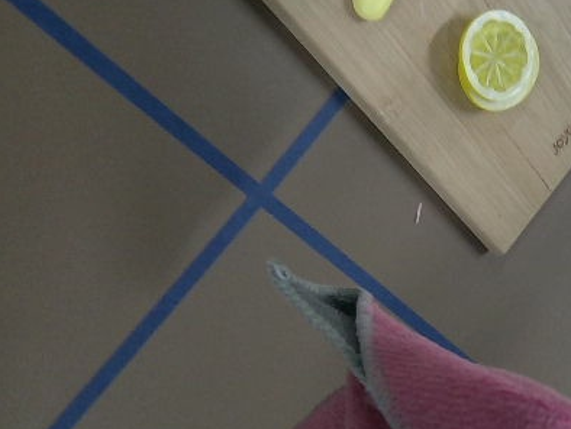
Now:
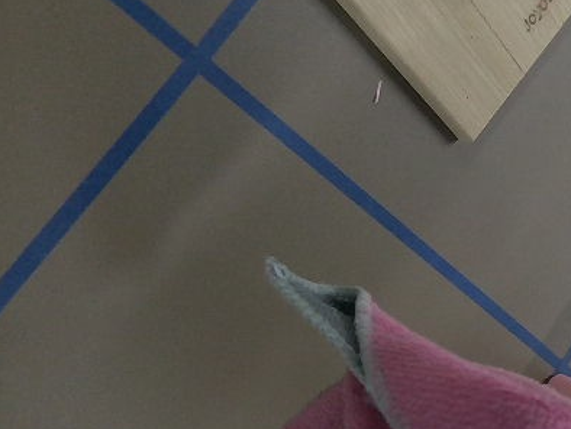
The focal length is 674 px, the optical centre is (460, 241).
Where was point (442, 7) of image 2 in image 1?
[479, 139]
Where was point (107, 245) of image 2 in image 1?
[174, 365]
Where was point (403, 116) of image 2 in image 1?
[440, 234]
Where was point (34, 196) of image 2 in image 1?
[113, 324]
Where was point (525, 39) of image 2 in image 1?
[553, 162]
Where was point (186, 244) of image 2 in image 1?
[243, 360]
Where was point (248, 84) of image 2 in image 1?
[305, 214]
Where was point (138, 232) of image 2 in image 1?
[201, 352]
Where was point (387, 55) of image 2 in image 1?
[428, 182]
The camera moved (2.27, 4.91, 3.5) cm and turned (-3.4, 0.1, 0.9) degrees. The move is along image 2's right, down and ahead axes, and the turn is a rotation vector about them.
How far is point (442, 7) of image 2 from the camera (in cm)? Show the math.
Same point in image 1: (479, 139)
Lens distortion: small
With the camera's turn undone = (479, 139) rotated by (3.4, -0.1, -0.9) degrees = (476, 97)
Parallax in y = 97 − 7 = 90 px
Pixels from centre = 97 − 241 = -144 px
Depth = (focal length × move down − pixels from centre × move ahead) / parallax = (674 × 4.91 − (-144) × 3.5) / 90 = (3309.34 − (-504)) / 90 = 3813.34 / 90 = 42.4 cm
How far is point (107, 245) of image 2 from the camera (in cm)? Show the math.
Same point in image 1: (174, 365)
Lens distortion: small
With the camera's turn undone = (174, 365) rotated by (3.4, -0.1, -0.9) degrees = (177, 329)
Parallax in y = 329 − 245 = 84 px
Pixels from centre = 329 − 241 = 88 px
Depth = (focal length × move down − pixels from centre × move ahead) / parallax = (674 × 4.91 − 88 × 3.5) / 84 = (3309.34 − 308) / 84 = 3001.34 / 84 = 35.7 cm
